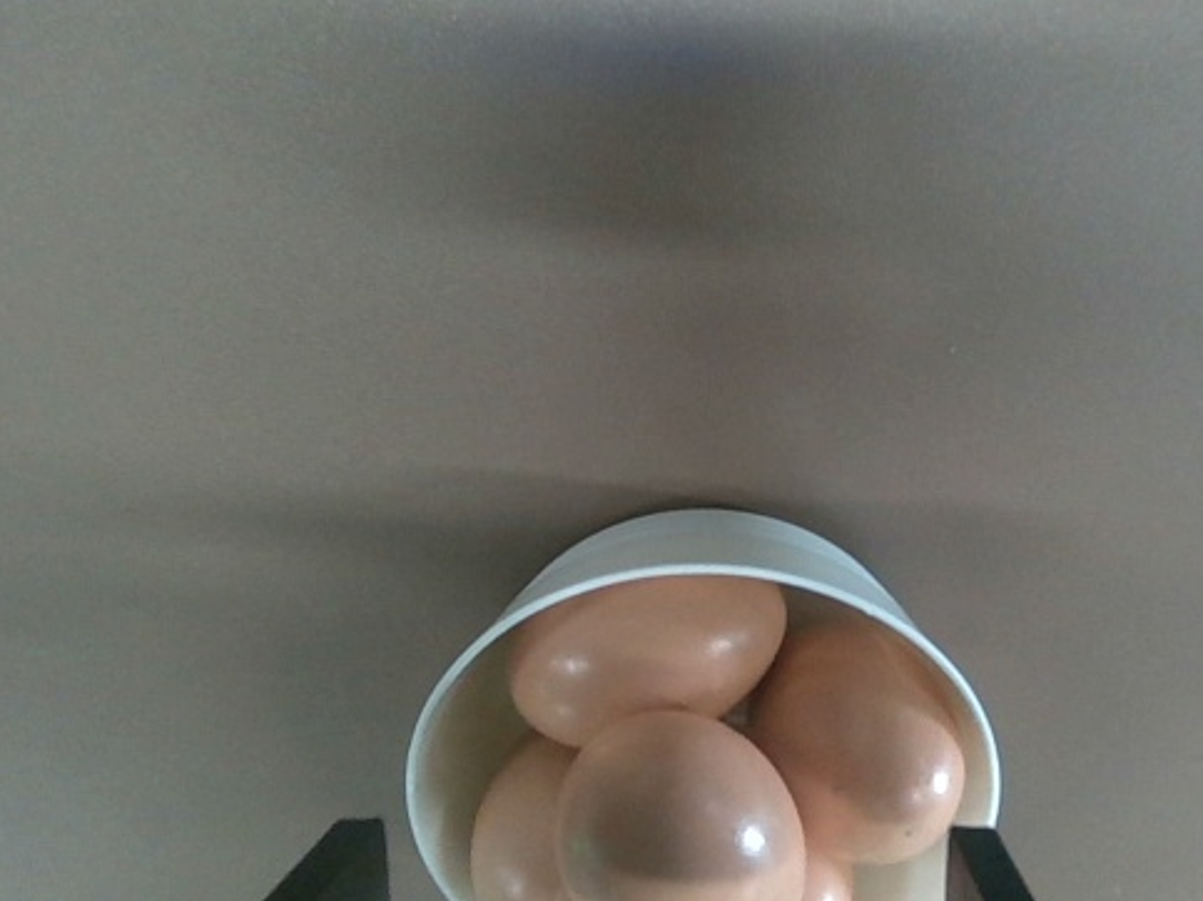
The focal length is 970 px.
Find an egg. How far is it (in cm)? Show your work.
Location: (681, 849)
Endpoints: (559, 843), (803, 843)
Size in pixels = 803 - 559 = 244 px
Actual size ~ 4.5 cm
Distance = focal length * actual size / size in pixels = 970 * 4.5 / 244 = 17.9 cm
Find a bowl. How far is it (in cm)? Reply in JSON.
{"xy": [467, 732], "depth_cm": 20.3}
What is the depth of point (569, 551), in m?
0.213
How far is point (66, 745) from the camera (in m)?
0.237
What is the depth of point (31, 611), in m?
0.220
